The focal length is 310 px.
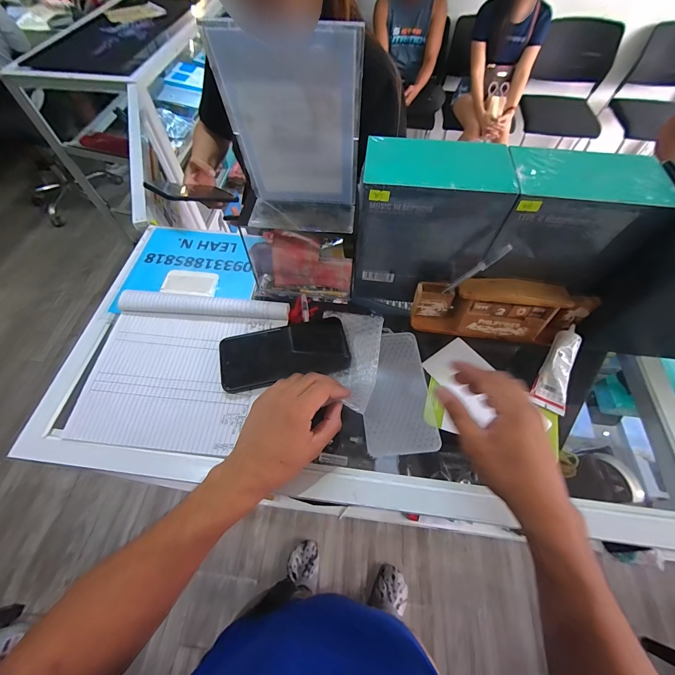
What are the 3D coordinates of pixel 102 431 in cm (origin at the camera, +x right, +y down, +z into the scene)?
(-28.7, 11.5, 37.9)

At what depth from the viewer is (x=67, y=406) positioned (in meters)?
0.396

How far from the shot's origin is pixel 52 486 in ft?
3.868

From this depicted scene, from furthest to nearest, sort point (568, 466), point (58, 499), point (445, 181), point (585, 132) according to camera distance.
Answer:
1. point (585, 132)
2. point (58, 499)
3. point (568, 466)
4. point (445, 181)

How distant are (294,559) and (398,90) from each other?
1.367 metres

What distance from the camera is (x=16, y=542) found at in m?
1.103

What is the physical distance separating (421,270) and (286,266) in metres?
0.190

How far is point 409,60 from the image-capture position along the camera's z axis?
178.5 centimetres

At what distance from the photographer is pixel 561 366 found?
417 millimetres

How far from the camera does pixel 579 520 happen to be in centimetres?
26.7

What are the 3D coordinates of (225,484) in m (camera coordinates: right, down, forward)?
(-0.110, 0.144, 0.305)

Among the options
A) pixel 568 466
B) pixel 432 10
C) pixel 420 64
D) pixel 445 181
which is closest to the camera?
pixel 445 181

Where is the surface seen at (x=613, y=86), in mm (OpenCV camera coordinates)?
(1636, -1492, 1859)

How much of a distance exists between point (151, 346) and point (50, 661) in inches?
12.14

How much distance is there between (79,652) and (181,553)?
9.4 cm

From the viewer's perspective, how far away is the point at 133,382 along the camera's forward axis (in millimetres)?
406

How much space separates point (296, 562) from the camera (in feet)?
3.583

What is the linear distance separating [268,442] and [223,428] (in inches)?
4.41

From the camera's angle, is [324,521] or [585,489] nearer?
[585,489]

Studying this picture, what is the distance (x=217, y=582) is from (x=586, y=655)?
1224mm

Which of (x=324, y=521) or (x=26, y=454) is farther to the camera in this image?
(x=324, y=521)

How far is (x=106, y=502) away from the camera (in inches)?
46.52

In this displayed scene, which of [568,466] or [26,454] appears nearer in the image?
[26,454]
